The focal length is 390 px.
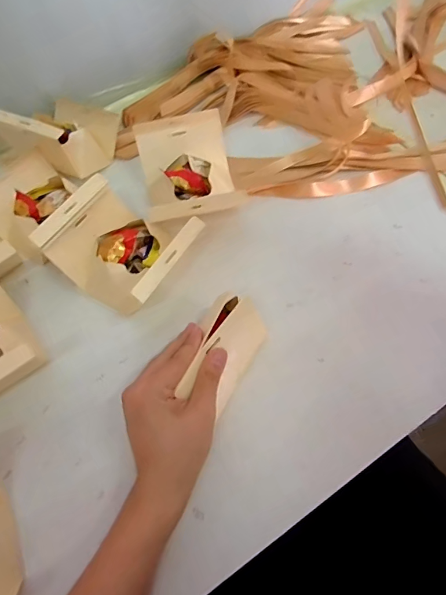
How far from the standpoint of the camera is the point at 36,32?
57.2 cm

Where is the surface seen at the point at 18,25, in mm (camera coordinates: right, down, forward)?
(-296, -392, 559)

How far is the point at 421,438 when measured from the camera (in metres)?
1.057

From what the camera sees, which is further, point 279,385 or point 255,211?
point 255,211

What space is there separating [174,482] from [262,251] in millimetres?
295

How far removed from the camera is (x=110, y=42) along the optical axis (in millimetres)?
619

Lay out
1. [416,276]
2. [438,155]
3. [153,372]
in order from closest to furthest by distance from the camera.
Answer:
[153,372], [416,276], [438,155]

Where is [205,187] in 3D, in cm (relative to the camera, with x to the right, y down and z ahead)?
(-2.4, -14.7, 51.9)

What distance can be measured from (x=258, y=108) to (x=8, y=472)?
64.8 centimetres

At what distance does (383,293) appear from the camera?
482mm

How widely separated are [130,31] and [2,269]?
0.441 meters

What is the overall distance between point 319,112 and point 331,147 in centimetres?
5.6

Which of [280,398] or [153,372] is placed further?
[280,398]

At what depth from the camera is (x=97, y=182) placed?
0.502 m

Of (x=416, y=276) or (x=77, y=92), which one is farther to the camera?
(x=77, y=92)

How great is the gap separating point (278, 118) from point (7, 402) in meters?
0.598

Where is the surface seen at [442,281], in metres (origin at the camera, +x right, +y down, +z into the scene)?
(0.274, -0.020, 0.483)

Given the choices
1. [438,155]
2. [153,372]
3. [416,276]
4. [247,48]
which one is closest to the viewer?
[153,372]

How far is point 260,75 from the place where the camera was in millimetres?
684

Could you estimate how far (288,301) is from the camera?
480 mm

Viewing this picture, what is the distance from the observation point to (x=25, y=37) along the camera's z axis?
22.49 inches

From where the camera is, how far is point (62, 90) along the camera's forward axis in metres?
0.633

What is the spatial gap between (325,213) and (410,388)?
0.855 ft
